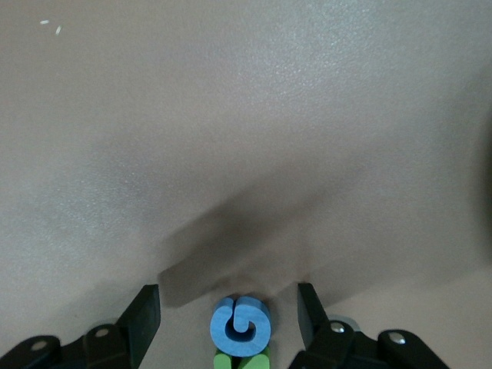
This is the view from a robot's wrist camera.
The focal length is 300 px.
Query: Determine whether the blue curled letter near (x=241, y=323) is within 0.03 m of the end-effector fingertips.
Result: yes
